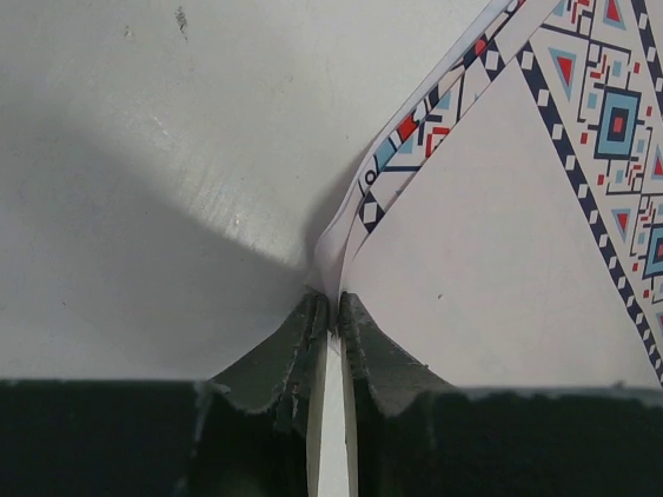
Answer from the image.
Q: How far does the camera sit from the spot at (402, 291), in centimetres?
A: The range from the camera to the spot at (402, 291) is 17.1 centimetres.
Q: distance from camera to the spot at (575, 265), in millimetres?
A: The spot at (575, 265) lies at roughly 228 millimetres from the camera.
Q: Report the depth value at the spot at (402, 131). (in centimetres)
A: Looking through the camera, the spot at (402, 131) is about 15.7 centimetres away.
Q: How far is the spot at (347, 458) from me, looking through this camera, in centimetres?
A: The estimated depth of the spot at (347, 458) from the camera is 16.3 centimetres.
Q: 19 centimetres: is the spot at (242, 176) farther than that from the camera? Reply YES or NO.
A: NO.
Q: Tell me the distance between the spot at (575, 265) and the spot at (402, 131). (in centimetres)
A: The segment joining the spot at (575, 265) and the spot at (402, 131) has a length of 13.0 centimetres.
